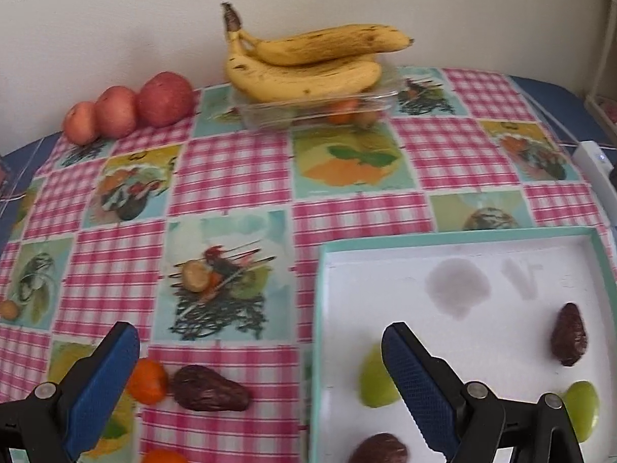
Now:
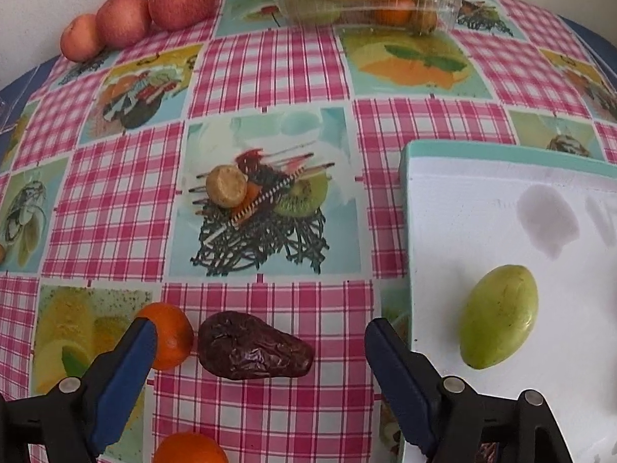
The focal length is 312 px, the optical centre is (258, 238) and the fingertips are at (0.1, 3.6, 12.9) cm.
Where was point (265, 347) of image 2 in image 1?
[217, 389]
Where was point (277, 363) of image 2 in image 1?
[226, 400]
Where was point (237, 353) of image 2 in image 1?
[197, 392]
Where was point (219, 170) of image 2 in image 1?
[190, 264]
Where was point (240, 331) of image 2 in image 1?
[200, 378]
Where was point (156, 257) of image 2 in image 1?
[144, 325]
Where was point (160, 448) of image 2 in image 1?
[143, 462]
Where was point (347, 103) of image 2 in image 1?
[288, 206]
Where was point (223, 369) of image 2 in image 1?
[187, 403]
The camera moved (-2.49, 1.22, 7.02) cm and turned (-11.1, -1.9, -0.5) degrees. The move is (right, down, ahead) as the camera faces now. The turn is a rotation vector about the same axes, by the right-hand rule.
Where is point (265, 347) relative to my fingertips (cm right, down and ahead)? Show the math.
Match in image 1: (217, 389)
Lens distortion: too large to triangulate
Depth by eye ≈ 13.5 cm
Right of the camera ≈ 0.3 cm
Down from the camera ≈ 4.9 cm
From the fingertips = (right, down, depth) − fingertips = (0.3, 4.9, 13.5) − (0.1, 3.6, 12.9) = (0.2, 1.3, 0.6) cm
Would closing now pinch that exact spot? maybe
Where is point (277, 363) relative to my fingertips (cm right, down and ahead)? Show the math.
Match in image 1: (226, 400)
Lens distortion: too large to triangulate
Depth by eye ≈ 13.4 cm
Right of the camera ≈ 0.9 cm
Down from the camera ≈ 5.7 cm
From the fingertips = (right, down, depth) − fingertips = (0.9, 5.7, 13.4) − (0.1, 3.6, 12.9) = (0.8, 2.1, 0.5) cm
Would closing now pinch that exact spot? no
